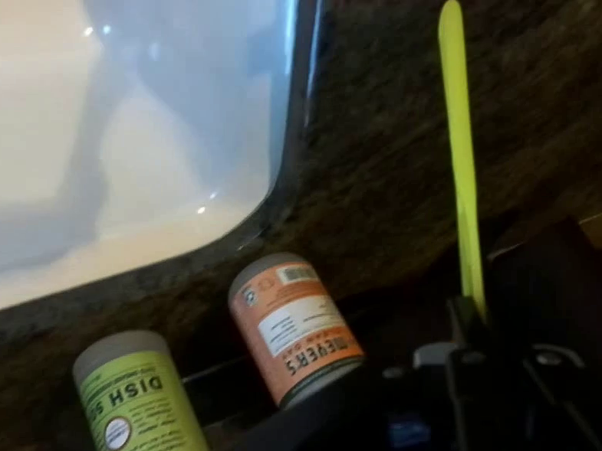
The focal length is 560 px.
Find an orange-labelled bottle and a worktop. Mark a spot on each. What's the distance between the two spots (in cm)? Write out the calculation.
Orange-labelled bottle: at (297, 329), depth: about 37.1 cm
Worktop: at (378, 138), depth: about 37.1 cm
Offset in the image plane: about 13.7 cm
Depth offset = 37.1 - 37.1 = 0.0 cm
Total distance = sqrt(offset in the image plane^2 + depth offset^2) = sqrt(13.7^2 + 0.0^2) = 13.7 cm
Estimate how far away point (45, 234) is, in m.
0.360
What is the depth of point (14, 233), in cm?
35.5
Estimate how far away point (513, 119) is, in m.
0.441
